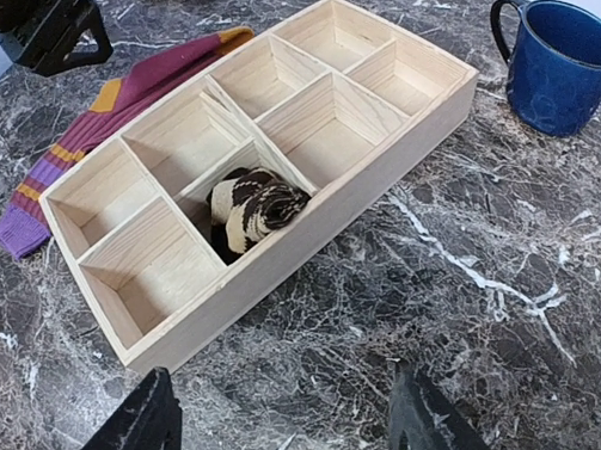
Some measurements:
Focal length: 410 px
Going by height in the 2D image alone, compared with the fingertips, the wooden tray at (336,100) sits higher.
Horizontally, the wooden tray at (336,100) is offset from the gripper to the right.
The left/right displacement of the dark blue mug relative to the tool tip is 7.5 in to the right.
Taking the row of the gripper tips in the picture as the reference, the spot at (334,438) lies below it.
